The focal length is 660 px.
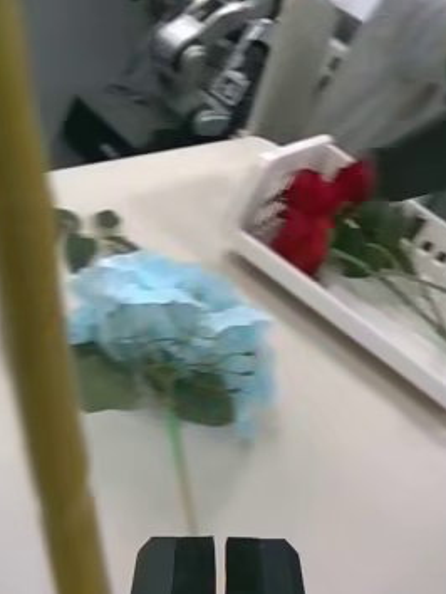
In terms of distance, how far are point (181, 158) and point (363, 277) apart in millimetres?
304

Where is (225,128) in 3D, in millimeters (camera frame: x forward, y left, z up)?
(2599, -10, 682)

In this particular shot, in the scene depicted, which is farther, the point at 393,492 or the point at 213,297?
the point at 393,492

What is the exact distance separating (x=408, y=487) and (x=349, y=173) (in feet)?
1.281

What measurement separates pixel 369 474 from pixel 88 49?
11.170 feet

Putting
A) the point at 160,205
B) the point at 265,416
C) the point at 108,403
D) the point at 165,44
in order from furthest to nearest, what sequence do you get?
the point at 165,44 → the point at 160,205 → the point at 265,416 → the point at 108,403

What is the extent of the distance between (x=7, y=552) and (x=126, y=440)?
0.118 m

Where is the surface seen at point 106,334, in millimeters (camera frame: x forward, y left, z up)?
(494, 86, -27)

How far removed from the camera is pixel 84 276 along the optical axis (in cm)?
48.9

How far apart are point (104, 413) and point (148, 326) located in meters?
0.068

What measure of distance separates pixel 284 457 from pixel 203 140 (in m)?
2.234

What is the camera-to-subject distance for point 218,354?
1.610ft

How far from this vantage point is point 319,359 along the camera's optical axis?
2.209ft

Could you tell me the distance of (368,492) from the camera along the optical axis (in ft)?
1.809

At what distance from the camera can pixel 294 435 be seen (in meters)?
0.561

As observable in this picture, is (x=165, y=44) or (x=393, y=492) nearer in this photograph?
(x=393, y=492)

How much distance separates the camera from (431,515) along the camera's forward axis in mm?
567

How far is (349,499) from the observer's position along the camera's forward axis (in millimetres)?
532

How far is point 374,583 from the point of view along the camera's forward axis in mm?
479

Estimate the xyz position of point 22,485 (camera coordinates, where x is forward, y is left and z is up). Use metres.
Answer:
(0.399, 0.118, -0.110)

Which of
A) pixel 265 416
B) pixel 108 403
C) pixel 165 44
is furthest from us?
pixel 165 44

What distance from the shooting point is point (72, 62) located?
3224 mm
